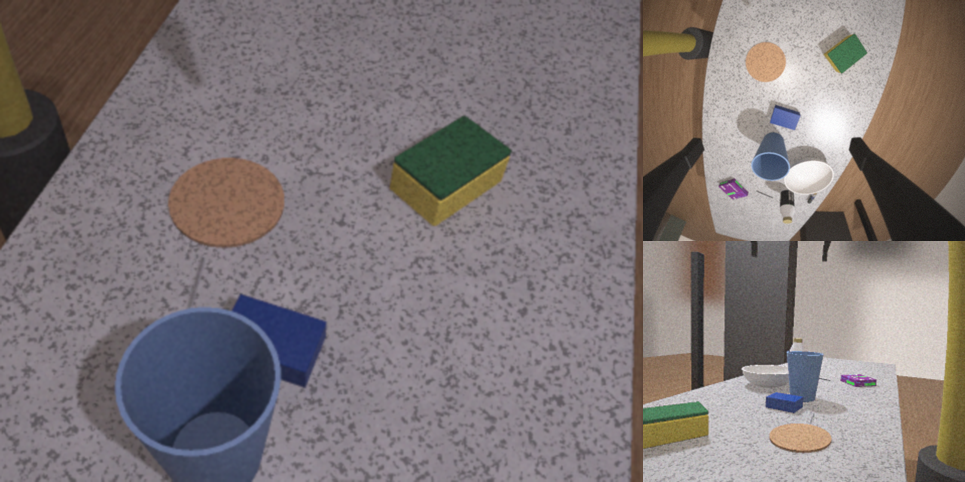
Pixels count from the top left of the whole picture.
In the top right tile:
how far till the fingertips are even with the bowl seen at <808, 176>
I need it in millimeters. About 276 mm.
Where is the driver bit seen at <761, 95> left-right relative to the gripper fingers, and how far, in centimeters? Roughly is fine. 6 cm left.
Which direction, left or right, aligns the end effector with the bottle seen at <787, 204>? Right.
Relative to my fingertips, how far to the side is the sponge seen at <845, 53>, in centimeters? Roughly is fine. 14 cm right.
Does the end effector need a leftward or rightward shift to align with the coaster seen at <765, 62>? Left.
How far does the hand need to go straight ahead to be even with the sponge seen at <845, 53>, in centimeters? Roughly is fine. About 25 cm.
